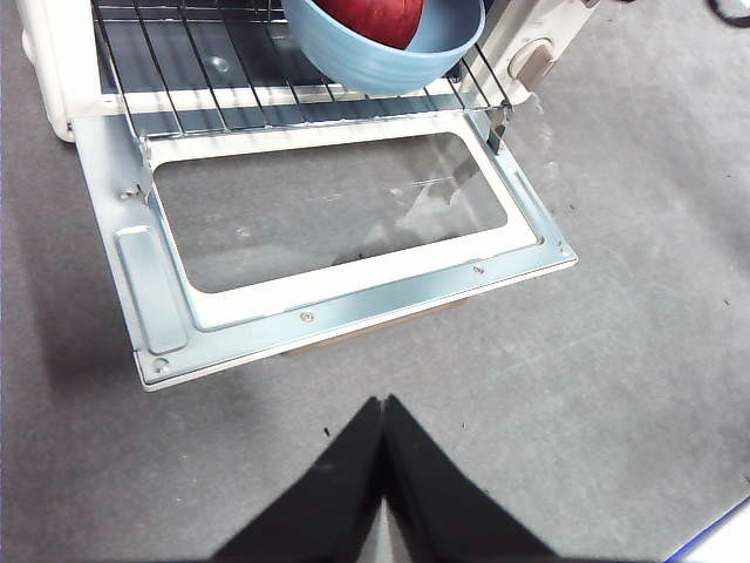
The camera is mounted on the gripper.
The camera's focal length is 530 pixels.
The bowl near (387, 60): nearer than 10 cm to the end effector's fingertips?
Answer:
Nope.
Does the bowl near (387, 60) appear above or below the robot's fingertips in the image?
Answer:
Above.
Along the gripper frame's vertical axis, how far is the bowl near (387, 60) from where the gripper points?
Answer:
Up: 8.2 cm.
